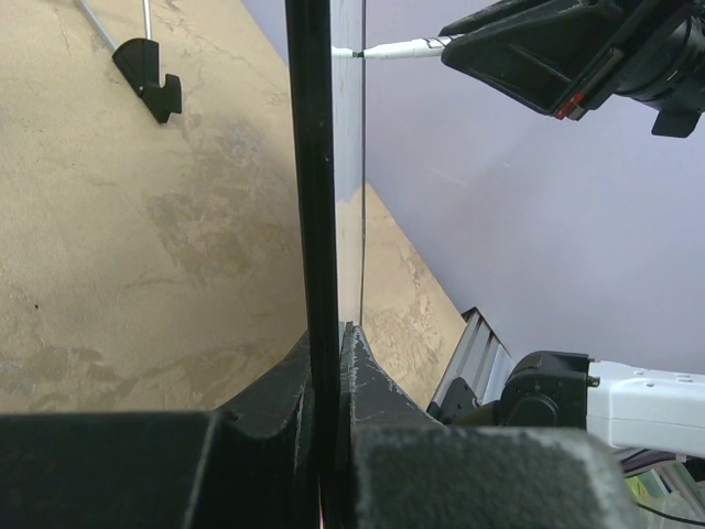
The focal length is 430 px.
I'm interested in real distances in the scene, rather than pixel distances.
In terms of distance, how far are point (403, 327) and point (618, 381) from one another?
22.5cm

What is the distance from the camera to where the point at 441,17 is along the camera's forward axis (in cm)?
58.4

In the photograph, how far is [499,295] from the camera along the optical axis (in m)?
0.666

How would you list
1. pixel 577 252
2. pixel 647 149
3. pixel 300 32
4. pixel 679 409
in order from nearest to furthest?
pixel 300 32 → pixel 679 409 → pixel 647 149 → pixel 577 252

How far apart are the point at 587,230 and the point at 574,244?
2.5cm

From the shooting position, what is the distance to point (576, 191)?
581mm

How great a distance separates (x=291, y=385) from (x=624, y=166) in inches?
23.73

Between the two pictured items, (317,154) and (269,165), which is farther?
(269,165)

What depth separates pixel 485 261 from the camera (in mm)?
658

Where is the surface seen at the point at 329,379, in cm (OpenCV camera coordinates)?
(-0.6, 2.3, 8.9)

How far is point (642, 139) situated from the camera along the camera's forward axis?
53.2 centimetres

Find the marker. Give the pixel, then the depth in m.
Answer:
(402, 49), 0.242 m

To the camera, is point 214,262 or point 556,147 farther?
point 556,147

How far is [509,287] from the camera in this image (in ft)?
2.152

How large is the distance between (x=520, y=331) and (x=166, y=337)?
0.550 metres

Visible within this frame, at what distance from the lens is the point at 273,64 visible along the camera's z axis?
24.25 inches

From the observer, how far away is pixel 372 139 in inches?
25.92

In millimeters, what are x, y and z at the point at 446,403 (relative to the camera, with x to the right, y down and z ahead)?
(95, 148, 466)
